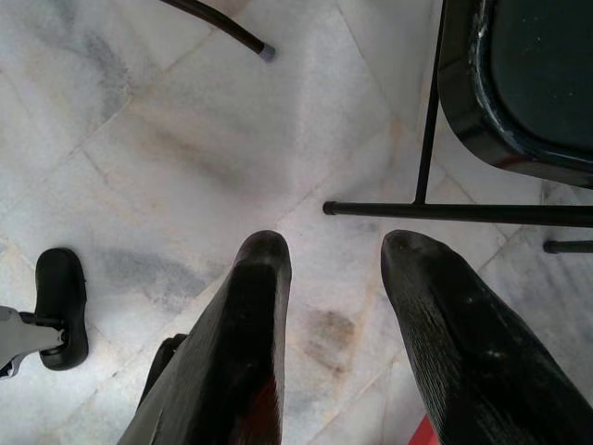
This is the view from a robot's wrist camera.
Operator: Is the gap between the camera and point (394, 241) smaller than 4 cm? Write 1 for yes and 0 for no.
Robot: 0
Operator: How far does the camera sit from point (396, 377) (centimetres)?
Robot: The camera is 67.4 cm from point (396, 377).
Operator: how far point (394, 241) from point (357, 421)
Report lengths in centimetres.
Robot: Roughly 67.6 cm.
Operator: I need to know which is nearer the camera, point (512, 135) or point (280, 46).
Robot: Pretty sure it's point (512, 135).
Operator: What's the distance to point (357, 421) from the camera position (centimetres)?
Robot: The camera is 66.6 cm from point (357, 421).
